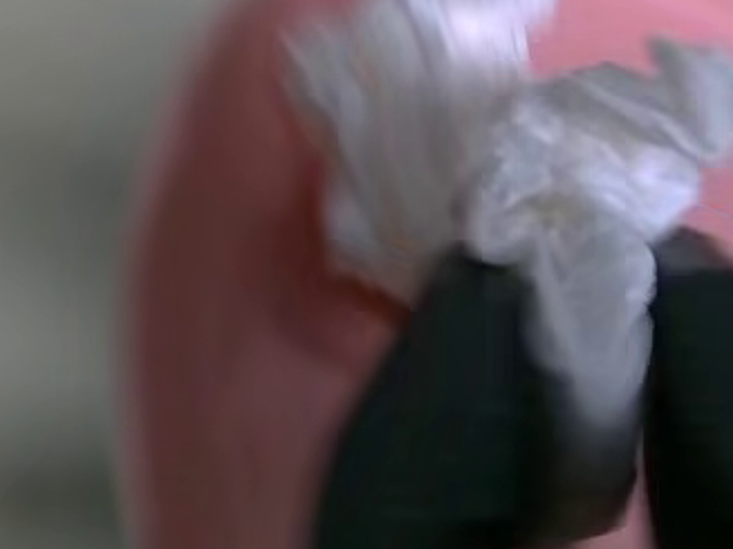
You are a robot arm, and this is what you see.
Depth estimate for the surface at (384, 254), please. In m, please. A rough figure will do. 0.11 metres, roughly.
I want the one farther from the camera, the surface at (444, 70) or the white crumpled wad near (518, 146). It would be the surface at (444, 70).
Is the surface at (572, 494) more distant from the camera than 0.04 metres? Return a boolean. true
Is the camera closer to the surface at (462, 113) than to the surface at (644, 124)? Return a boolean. false
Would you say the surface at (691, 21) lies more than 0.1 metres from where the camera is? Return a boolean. true
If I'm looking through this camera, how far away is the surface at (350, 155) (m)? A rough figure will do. The depth is 0.11 metres.
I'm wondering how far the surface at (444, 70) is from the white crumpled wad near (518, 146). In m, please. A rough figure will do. Around 0.03 metres.
